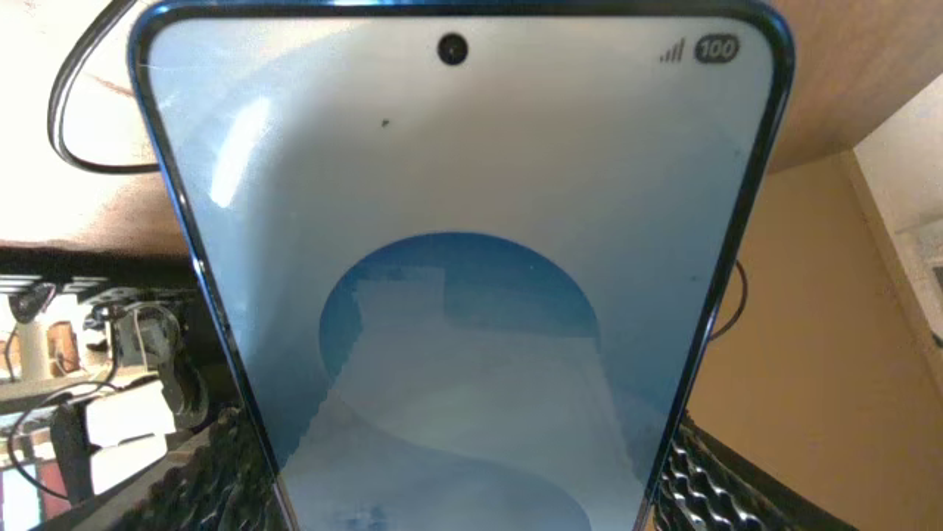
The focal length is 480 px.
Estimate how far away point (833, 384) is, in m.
0.697
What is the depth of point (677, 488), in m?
0.086
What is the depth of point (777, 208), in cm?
72.2
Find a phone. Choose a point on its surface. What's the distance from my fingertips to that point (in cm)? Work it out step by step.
Where the fingertips would meet: pixel (468, 436), depth ≈ 9.5 cm
Phone: pixel (463, 174), depth ≈ 6.4 cm
Ahead = object depth − fingertip depth = 6.4 − 9.5 = -3.1 cm
Right of the fingertips ≈ 0.0 cm
Down from the fingertips ≈ -4.6 cm
Distance = √(ahead² + right² + down²) = √((-3.1)² + 0.0² + (-4.6)²) = 5.5 cm
